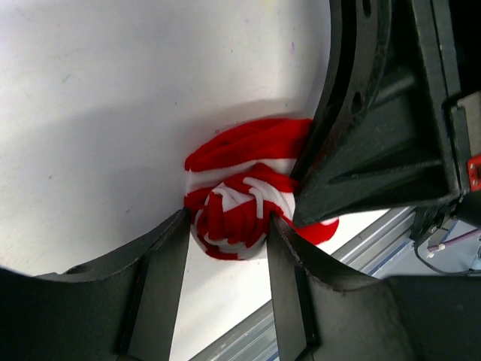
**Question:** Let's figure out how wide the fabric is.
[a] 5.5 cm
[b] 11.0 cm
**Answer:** [a]

